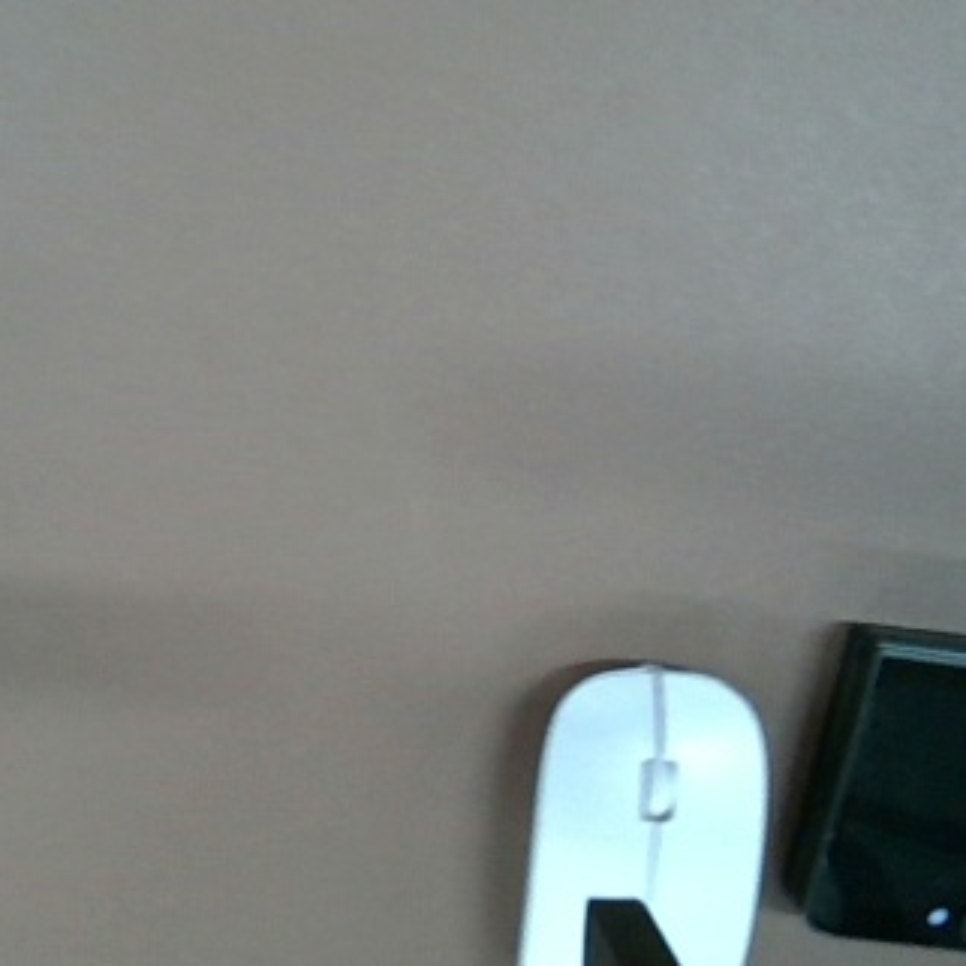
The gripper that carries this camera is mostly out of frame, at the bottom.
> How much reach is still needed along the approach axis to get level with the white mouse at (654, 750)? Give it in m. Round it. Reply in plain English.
Along the gripper's pointing direction, the white mouse at (654, 750) lies ahead of the fingertips by 0.12 metres.
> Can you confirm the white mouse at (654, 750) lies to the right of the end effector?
Yes
